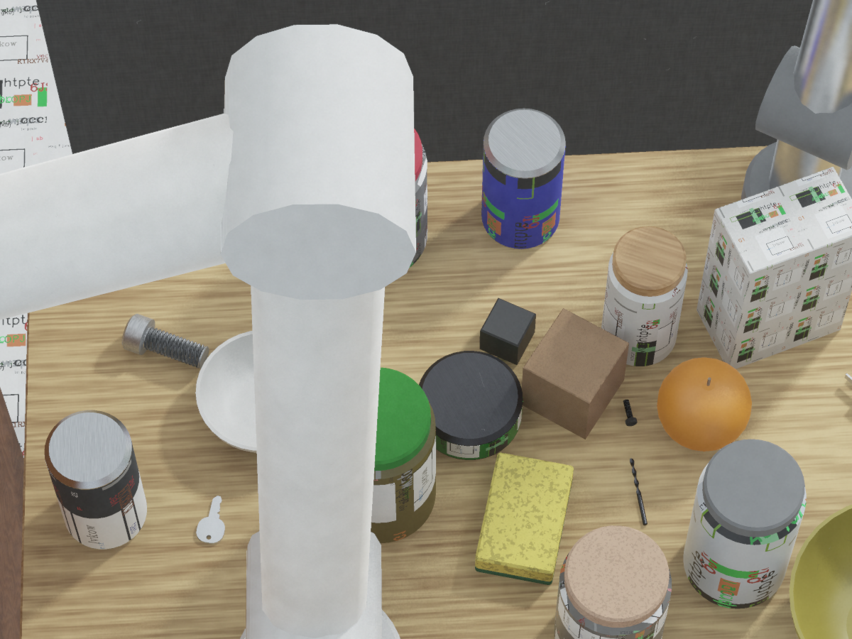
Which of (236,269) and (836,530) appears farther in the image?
(836,530)

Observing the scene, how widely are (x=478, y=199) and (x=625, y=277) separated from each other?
0.750 ft

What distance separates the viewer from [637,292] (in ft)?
6.535

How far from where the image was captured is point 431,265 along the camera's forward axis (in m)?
2.145

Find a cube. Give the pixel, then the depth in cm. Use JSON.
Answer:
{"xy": [507, 331], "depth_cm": 207.6}

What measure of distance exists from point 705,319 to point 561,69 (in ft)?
1.580

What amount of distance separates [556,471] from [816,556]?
21.3 centimetres

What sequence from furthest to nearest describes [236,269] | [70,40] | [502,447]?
[70,40] > [502,447] > [236,269]

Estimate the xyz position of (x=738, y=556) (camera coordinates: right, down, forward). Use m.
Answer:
(0.231, 0.176, 1.903)

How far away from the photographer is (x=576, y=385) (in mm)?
2016

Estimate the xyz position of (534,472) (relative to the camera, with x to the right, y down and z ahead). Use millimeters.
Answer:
(86, 121, 2026)

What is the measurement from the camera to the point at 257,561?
6.053 feet

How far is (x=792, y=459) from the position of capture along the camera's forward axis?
6.208ft

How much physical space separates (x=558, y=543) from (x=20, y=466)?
84.3 centimetres

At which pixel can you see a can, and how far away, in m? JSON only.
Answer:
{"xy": [473, 404], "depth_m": 2.044}

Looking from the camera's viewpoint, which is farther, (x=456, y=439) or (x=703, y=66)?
(x=703, y=66)

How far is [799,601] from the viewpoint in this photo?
1960 millimetres

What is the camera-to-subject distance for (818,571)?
6.506 ft

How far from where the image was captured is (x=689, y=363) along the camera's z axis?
2.033m
